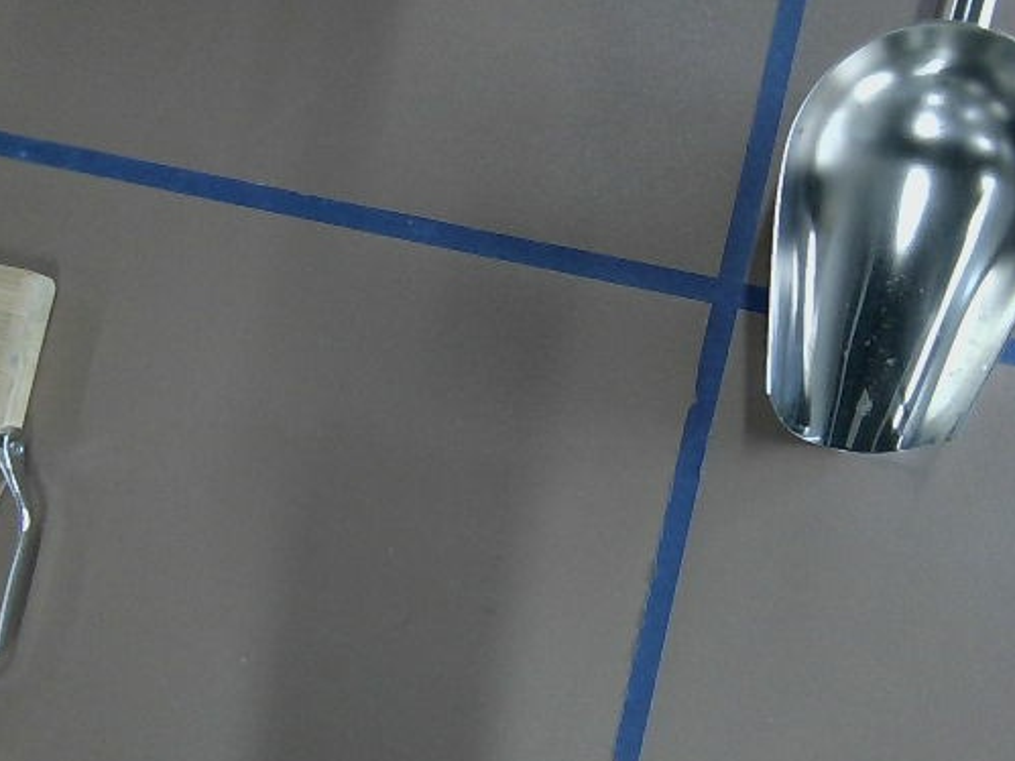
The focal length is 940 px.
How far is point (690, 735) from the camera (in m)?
0.354
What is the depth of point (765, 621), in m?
0.354
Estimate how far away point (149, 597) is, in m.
0.370
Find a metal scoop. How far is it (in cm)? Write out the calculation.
Pixel: (934, 151)
Opposite edges: (798, 435), (999, 33)
Apparent size = √((999 − 798)² + (435 − 33)²) = 449 px
Physical size ≈ 14.9 cm
Distance = focal length × physical size / apparent size = 940 × 14.9 / 449 = 31.2 cm
